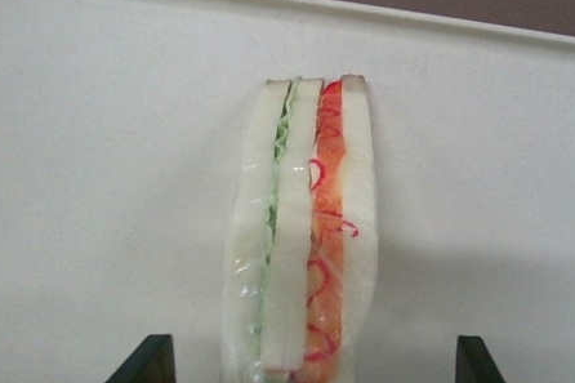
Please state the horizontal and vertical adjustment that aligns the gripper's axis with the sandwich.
left: 0.2 inches, up: 1.2 inches

